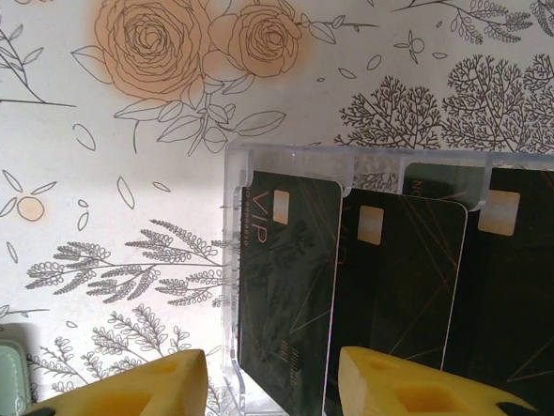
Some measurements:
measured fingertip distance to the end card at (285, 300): 0.03 m.
